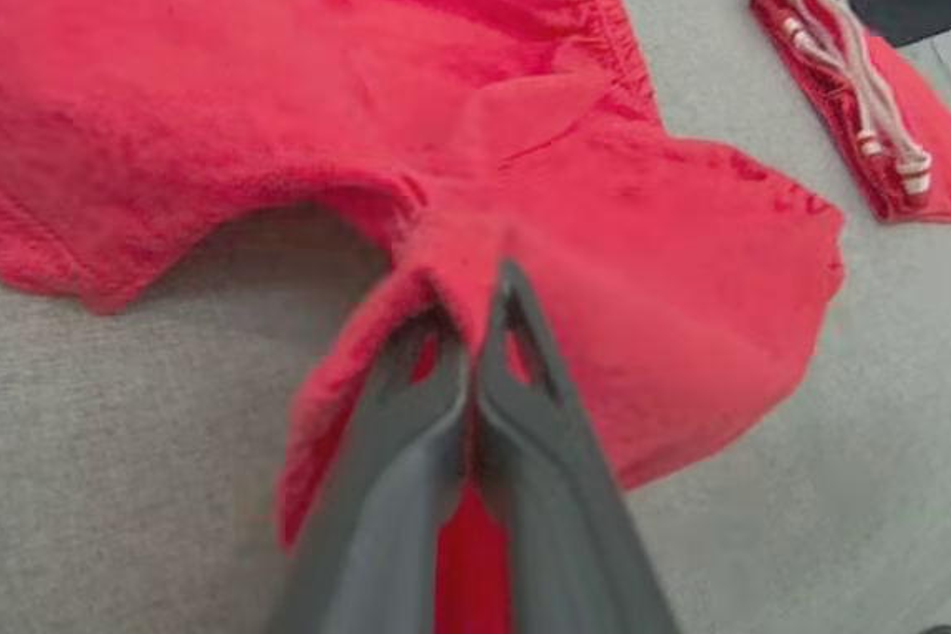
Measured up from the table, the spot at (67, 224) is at 1.8 centimeters.
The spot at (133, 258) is 2.0 centimeters above the table.
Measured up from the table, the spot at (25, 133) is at 3.2 centimeters.
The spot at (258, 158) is 5.3 centimeters above the table.
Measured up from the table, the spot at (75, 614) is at 0.0 centimeters.
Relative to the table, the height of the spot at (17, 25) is 3.9 centimeters.
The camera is 19.5 centimeters above the table.
